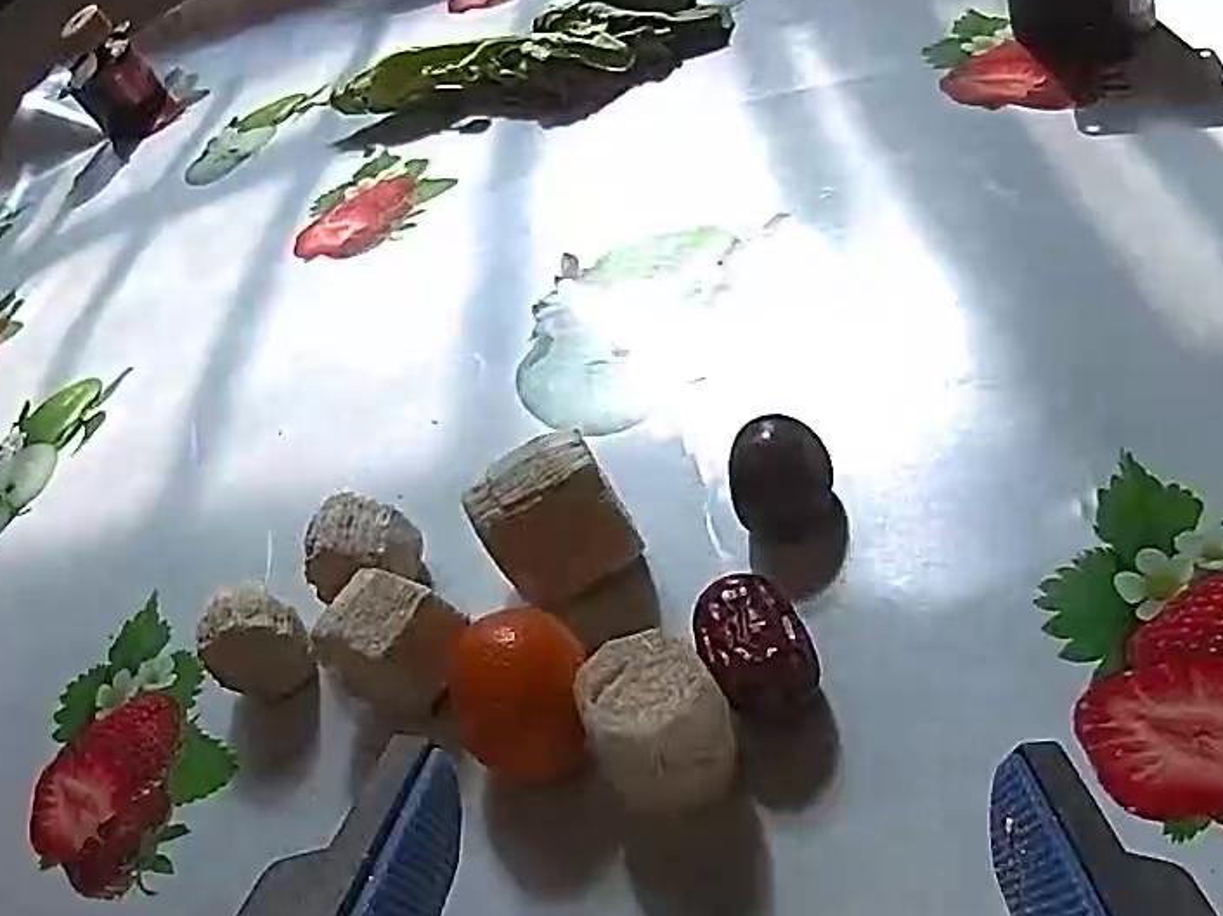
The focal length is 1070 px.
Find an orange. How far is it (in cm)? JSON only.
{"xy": [510, 670], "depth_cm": 19.3}
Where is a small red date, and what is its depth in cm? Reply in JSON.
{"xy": [750, 639], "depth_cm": 19.5}
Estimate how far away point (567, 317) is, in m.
0.315
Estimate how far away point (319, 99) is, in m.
0.539
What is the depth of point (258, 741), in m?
0.234
